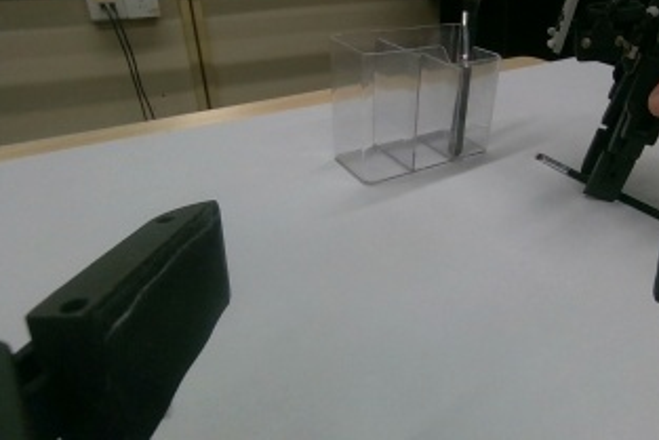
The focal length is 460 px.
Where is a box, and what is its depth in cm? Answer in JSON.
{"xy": [403, 78], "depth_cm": 32.0}
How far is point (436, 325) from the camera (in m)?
0.230
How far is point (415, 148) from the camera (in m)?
0.357
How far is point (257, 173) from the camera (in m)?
0.356
